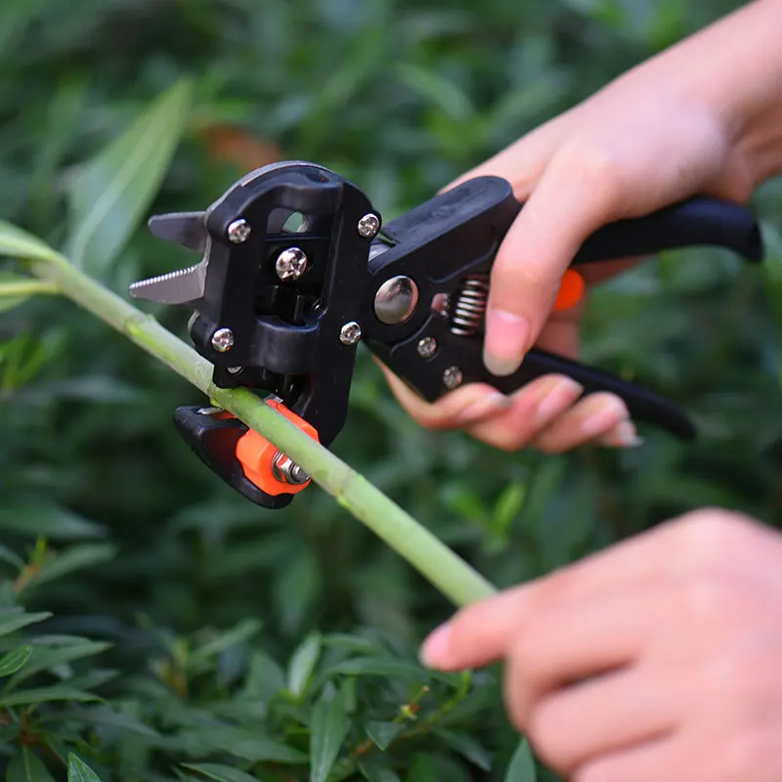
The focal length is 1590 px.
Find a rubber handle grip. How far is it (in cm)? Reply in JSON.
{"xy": [676, 231], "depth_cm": 56.8}
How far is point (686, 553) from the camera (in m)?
0.38
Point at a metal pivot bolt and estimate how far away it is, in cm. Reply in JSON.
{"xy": [396, 300], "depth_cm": 52.9}
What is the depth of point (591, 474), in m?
0.70
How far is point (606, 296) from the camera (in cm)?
70.6
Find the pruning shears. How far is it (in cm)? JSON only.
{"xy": [379, 298], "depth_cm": 52.4}
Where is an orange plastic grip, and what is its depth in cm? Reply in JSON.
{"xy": [266, 453], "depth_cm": 46.8}
